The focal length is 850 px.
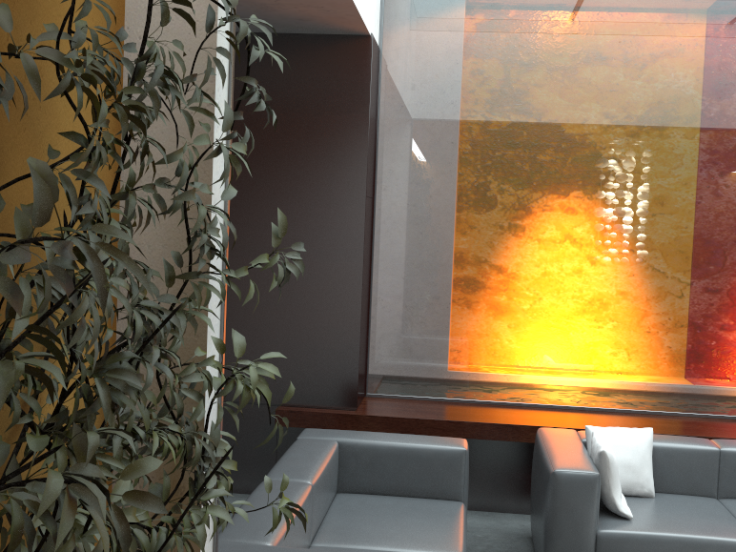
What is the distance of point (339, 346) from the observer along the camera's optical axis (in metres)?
5.46

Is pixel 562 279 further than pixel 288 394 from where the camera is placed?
Yes

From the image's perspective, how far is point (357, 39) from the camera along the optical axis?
5.34m

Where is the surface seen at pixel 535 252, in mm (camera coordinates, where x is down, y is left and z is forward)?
(-163, -1145, 5752)

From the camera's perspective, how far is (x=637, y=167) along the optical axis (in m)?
5.64

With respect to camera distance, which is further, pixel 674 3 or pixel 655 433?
pixel 674 3

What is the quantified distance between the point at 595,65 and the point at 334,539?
360 centimetres

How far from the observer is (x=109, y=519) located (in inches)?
40.7

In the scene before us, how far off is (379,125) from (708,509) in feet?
10.4

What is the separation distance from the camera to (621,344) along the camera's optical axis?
18.8 feet

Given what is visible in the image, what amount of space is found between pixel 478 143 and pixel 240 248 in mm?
1756

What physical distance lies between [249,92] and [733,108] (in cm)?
446

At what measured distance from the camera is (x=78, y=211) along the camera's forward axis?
59.4 inches

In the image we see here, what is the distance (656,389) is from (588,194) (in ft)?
4.60

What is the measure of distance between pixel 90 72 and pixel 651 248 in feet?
15.4

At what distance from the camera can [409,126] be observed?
5808 millimetres

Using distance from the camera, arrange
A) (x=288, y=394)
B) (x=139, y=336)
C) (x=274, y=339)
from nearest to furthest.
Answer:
(x=139, y=336) < (x=288, y=394) < (x=274, y=339)

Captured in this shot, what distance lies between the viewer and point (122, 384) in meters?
1.63

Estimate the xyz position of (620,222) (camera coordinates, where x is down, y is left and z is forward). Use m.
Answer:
(-0.36, -1.71, 5.68)

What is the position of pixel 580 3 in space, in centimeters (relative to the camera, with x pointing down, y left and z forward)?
(-183, -142, 563)

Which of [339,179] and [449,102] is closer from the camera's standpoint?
[339,179]

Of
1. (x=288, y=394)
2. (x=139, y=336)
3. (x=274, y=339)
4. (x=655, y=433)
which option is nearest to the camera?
(x=139, y=336)

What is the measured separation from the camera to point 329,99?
5.38 meters
